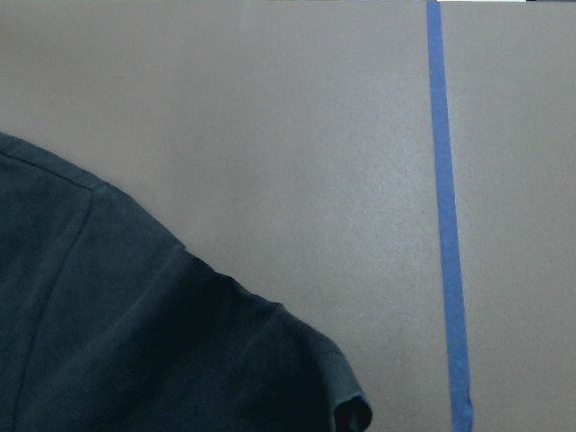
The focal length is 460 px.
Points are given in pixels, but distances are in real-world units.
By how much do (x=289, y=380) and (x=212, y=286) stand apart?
0.063 metres

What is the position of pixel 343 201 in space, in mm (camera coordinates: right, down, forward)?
(32, -8, 269)

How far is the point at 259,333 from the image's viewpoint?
0.237m

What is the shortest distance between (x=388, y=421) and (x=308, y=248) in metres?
0.094

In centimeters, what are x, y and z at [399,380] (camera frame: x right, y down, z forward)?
(5.4, 7.9, 22.5)

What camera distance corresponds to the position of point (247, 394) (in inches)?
8.86

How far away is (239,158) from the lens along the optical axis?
286mm

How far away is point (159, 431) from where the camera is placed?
8.69 inches

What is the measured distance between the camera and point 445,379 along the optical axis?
0.224 metres

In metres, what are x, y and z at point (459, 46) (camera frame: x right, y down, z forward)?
(0.118, -0.117, 0.316)

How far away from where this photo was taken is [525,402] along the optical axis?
0.712ft

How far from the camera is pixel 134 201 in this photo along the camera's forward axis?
10.75 inches

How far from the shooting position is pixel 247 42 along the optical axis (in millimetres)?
329

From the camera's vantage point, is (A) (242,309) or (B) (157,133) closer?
(A) (242,309)

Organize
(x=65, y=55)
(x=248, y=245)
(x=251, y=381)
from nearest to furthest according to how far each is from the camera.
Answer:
(x=251, y=381), (x=248, y=245), (x=65, y=55)

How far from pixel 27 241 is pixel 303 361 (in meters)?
0.172

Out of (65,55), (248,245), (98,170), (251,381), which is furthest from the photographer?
(65,55)

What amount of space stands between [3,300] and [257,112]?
0.182m

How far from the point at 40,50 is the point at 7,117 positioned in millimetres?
61

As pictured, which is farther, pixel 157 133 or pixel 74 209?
pixel 157 133

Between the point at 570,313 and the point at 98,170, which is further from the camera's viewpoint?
the point at 98,170

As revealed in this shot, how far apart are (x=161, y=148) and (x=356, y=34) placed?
158 mm

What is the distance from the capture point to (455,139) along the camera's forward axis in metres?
0.283
